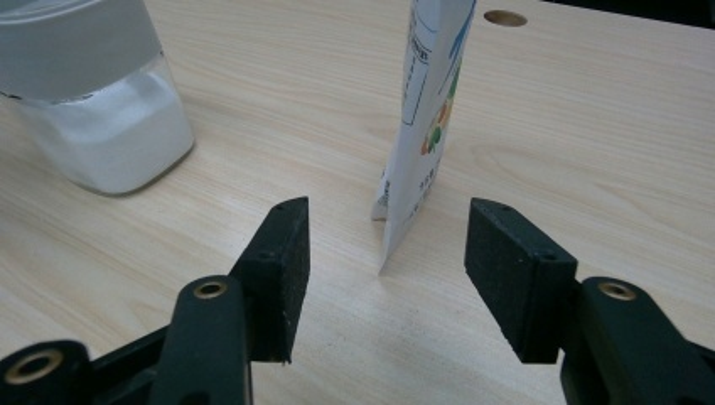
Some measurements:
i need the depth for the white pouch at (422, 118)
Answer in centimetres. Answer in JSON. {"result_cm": 12.9}
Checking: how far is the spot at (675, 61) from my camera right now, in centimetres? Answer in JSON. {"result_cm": 35.9}
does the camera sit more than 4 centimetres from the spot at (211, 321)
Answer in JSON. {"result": true}
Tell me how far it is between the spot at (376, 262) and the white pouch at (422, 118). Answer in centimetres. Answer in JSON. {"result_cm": 8.8}
